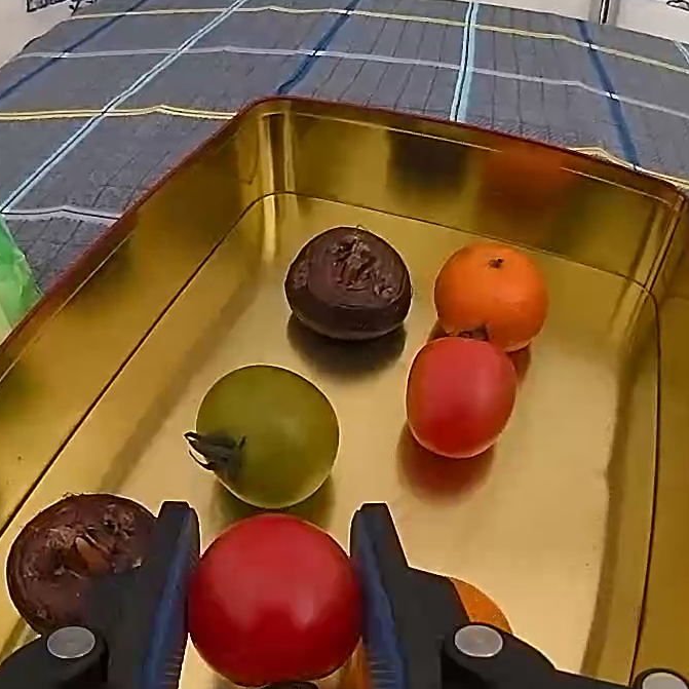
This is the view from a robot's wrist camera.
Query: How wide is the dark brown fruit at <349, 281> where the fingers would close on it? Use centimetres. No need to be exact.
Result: 4 cm
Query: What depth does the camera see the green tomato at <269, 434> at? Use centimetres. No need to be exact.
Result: 15 cm
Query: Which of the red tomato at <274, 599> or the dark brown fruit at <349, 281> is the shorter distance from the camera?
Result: The red tomato
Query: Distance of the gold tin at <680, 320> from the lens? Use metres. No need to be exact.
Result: 0.18 m
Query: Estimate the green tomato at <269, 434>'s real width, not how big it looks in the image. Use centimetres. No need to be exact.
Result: 4 cm
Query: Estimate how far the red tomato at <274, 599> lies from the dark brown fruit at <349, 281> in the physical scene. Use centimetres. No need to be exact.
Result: 13 cm
